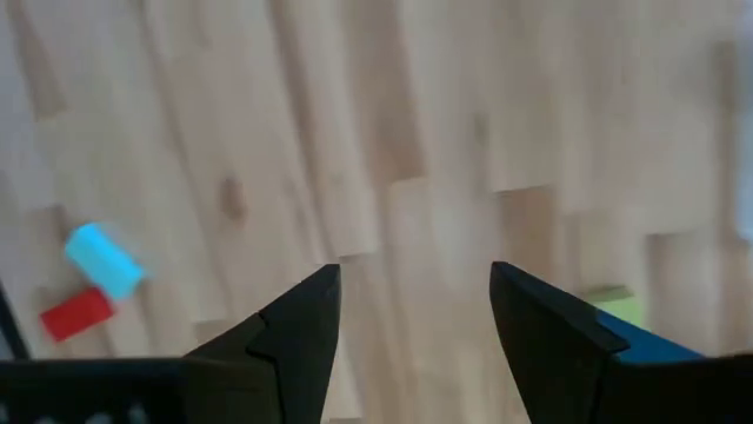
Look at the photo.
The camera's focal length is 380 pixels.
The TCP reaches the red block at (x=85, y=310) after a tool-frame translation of 27 centimeters to the left, 14 centimeters down and 18 centimeters forward.
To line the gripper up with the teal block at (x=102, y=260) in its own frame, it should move 24 centimeters to the left and 9 centimeters down.
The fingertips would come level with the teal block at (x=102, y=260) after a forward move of 18 centimeters.
